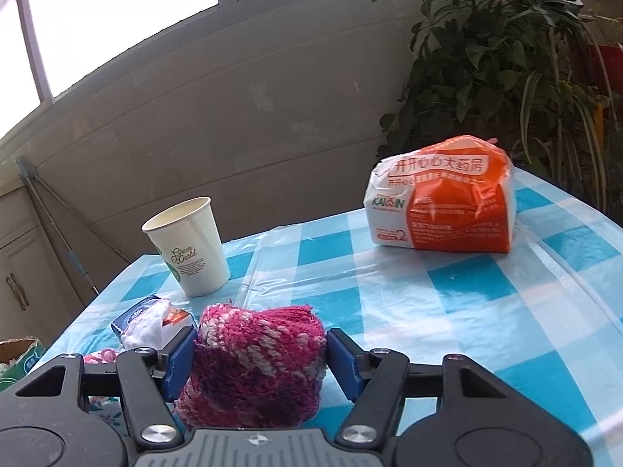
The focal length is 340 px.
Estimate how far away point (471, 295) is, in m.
0.189
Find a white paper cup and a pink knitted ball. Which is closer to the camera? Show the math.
White paper cup: at (184, 236), depth ~ 29.6 cm
Pink knitted ball: at (258, 370), depth ~ 10.9 cm
Depths: 10.9 < 29.6
Closer to the camera: pink knitted ball
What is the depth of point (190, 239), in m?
0.298
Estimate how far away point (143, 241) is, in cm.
108.5
